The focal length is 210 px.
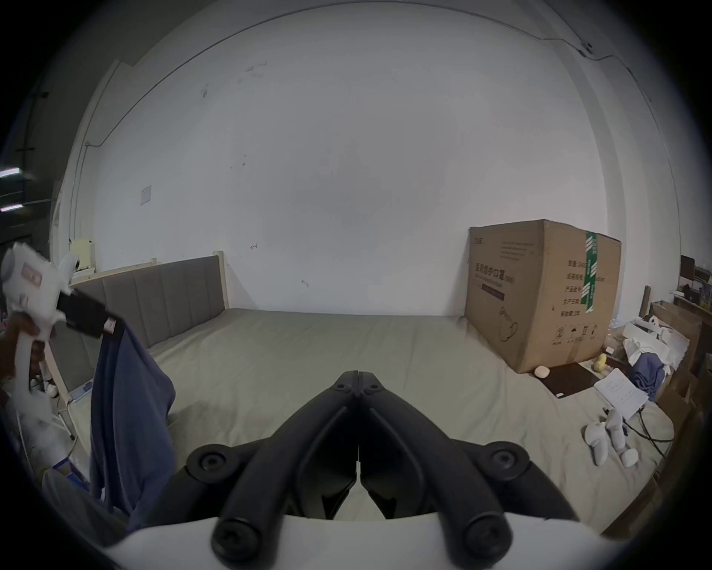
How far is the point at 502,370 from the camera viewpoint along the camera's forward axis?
562mm

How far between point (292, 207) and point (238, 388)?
972 mm

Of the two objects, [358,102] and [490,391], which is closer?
[490,391]

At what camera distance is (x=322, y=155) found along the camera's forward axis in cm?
104.6

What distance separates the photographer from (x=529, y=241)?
1.709 feet

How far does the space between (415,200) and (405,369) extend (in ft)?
2.784

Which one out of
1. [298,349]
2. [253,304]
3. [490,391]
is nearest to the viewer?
[490,391]

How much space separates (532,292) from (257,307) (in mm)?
1424

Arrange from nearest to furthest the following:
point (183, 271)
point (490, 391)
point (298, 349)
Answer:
1. point (490, 391)
2. point (298, 349)
3. point (183, 271)

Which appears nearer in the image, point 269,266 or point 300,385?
point 300,385

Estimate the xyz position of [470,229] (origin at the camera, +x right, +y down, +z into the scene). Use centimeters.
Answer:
(63.4, -30.8, 103.6)

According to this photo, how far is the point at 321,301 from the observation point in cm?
122.0

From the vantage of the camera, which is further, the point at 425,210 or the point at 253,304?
the point at 253,304

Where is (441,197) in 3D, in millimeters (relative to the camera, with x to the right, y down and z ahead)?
(465, -475, 1021)

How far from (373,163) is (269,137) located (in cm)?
69.6

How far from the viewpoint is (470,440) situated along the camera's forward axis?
1.079 ft

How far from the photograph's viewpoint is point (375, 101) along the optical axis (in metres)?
0.933

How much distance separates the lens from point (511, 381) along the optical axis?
19.55 inches

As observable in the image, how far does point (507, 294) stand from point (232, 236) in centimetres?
152.2

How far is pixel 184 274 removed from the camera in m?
0.887

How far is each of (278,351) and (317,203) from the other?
797mm

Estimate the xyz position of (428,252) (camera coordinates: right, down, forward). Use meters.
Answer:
(0.397, -0.181, 1.094)

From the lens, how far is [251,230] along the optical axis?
1.184 meters
